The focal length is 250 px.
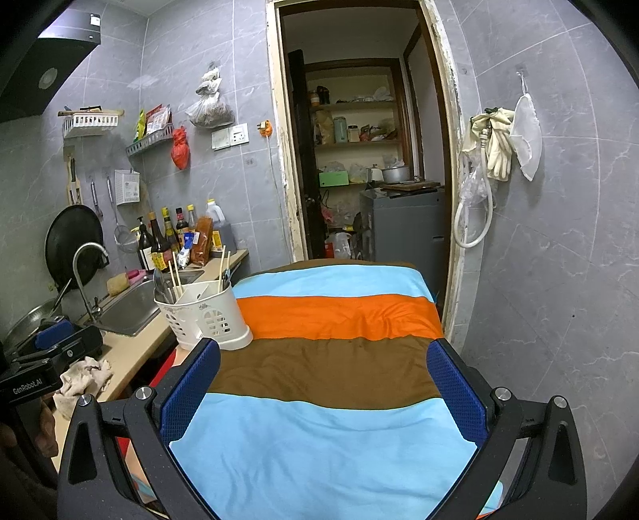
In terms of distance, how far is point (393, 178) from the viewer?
5.011ft

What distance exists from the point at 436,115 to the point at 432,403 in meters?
1.663

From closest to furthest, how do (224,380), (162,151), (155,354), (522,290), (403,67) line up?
(224,380), (155,354), (522,290), (162,151), (403,67)

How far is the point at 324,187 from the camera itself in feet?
7.149

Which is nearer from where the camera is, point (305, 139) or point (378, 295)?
point (378, 295)

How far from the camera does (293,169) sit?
0.948 meters

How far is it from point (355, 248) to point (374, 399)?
1.767 meters

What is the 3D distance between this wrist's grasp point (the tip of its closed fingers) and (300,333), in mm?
365

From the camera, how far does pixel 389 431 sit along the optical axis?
0.248m

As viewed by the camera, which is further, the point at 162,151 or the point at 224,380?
the point at 162,151

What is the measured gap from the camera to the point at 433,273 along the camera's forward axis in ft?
4.726

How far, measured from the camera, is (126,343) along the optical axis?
46.3cm

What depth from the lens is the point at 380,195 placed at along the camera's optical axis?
52.94 inches

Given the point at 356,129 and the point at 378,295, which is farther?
the point at 356,129

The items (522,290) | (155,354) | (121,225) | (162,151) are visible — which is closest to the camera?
(155,354)

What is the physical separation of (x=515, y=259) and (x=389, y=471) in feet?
2.709

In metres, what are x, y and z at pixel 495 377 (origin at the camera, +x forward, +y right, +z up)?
(0.777, 0.742, -0.458)

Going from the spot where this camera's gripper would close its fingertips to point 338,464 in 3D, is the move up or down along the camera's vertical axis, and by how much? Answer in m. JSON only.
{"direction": "down", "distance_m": 0.184}

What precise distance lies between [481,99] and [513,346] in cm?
98.4

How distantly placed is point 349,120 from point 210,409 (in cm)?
235.7

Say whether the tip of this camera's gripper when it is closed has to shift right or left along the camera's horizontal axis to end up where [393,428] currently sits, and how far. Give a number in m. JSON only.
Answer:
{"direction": "right", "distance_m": 0.091}

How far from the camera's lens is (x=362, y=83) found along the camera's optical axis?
180.5 cm

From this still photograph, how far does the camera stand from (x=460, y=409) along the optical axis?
72 mm

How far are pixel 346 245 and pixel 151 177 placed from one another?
1.490m

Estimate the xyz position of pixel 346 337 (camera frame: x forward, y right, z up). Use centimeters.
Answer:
(45.3, 4.7, -12.9)

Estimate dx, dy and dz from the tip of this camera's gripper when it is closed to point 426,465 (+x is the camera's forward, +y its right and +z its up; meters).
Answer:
(0.062, 0.117, -0.183)

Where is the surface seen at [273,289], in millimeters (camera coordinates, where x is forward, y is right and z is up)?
(638, -126, -53)
